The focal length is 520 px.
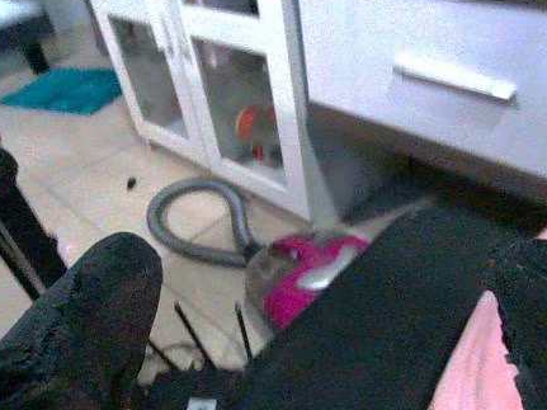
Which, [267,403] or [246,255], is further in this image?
[246,255]

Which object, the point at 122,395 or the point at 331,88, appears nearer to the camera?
the point at 122,395

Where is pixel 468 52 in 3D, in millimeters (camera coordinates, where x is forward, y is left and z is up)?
(627, -240, 186)

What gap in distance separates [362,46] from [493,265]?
0.697 m

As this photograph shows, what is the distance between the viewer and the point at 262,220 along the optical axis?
3.786 ft

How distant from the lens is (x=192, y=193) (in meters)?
1.270

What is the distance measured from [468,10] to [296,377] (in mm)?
459

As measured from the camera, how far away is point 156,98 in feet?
4.369

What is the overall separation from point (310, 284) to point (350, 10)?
0.403 metres

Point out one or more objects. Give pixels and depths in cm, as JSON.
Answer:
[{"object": "grey hose", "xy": [193, 221], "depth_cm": 119.2}]

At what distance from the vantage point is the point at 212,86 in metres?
1.106

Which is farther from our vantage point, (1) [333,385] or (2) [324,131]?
(2) [324,131]

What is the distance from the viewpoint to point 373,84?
76.5 cm

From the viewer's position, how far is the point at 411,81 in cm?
71.1

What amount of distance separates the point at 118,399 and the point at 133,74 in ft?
4.330

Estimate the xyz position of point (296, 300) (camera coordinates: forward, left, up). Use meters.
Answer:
(0.784, -0.035, -0.146)

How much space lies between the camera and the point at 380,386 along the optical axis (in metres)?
0.409

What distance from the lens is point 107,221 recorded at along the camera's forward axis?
1.236 metres
